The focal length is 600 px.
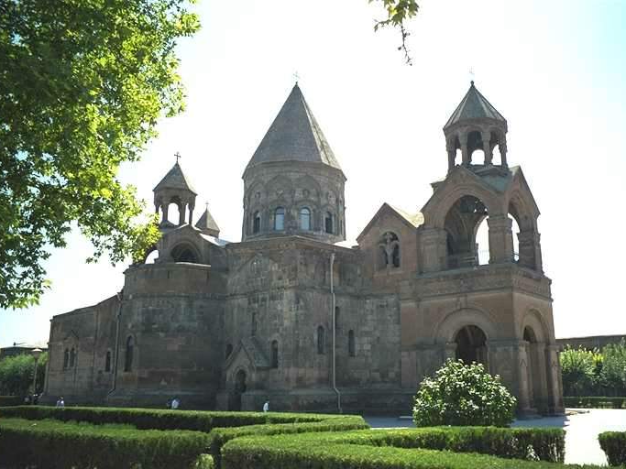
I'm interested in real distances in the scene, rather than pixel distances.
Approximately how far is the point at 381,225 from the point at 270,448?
2060 cm

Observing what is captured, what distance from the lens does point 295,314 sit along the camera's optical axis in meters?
25.8

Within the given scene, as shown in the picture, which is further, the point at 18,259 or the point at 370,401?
the point at 370,401

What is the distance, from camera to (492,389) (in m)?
14.3

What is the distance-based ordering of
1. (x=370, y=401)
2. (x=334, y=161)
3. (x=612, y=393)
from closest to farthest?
1. (x=370, y=401)
2. (x=334, y=161)
3. (x=612, y=393)

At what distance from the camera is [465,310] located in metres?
25.0

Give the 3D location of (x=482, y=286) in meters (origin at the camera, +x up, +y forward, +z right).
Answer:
(-2.12, 24.58, 6.96)

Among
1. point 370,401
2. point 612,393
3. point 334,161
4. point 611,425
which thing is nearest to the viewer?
point 611,425

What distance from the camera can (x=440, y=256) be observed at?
26445 mm

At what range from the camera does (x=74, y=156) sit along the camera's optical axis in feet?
37.4

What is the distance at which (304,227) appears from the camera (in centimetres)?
3110

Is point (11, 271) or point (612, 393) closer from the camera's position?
point (11, 271)

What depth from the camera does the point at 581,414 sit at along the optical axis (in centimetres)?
2873

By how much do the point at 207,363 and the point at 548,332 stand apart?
15.6 metres

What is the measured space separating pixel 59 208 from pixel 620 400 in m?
38.5

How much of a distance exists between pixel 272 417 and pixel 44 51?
10187mm

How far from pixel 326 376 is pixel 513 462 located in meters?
19.5

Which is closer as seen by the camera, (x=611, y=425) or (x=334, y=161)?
(x=611, y=425)

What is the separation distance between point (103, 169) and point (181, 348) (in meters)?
16.8

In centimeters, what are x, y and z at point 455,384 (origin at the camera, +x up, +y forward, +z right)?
(-355, 1421, 337)

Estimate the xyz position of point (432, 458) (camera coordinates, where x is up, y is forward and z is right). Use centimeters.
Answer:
(-276, 738, 147)

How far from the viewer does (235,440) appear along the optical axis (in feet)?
30.9

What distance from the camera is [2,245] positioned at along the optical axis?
36.8 ft
